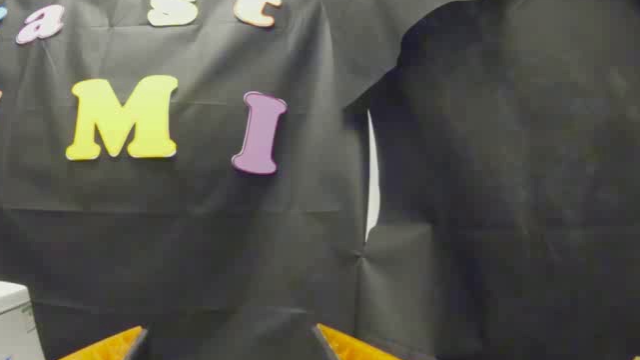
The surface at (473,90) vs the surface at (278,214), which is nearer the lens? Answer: surface at (473,90)
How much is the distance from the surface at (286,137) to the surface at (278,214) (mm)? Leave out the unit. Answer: 305
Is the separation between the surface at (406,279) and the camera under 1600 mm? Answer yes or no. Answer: Yes
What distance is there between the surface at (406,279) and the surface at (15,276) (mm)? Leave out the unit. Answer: 1384
